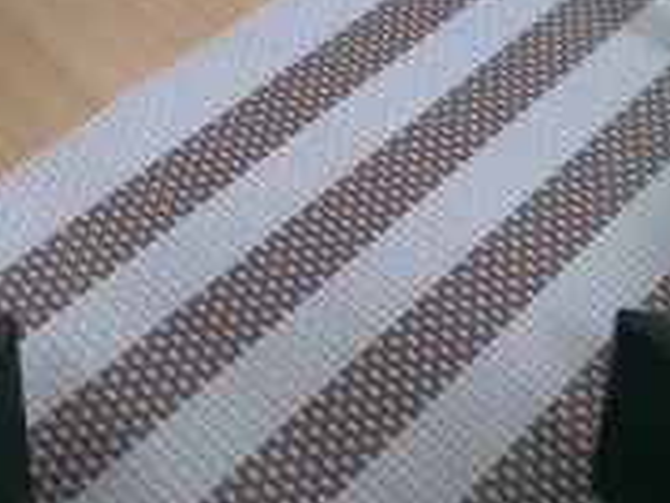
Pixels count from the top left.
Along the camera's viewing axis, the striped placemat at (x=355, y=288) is 4.6 inches out.
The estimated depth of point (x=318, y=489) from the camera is 4.0 inches.
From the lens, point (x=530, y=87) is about 5.7 inches away.
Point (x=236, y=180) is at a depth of 5.0 inches.
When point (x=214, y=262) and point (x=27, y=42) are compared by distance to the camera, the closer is point (x=214, y=262).
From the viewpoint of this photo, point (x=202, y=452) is 4.0 inches away.
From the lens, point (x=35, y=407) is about 4.0 inches away.
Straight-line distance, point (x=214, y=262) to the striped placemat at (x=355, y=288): 0.8 inches.
